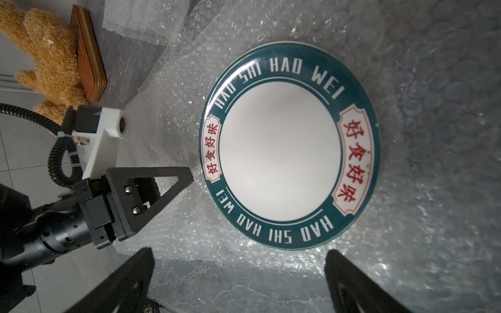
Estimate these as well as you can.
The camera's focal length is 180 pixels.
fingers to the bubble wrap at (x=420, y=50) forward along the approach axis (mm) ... 69
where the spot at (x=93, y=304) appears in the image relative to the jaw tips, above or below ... below
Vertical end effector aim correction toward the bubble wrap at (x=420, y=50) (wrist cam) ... up
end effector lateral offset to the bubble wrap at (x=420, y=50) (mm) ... right: 114
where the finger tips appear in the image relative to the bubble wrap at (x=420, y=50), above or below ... below
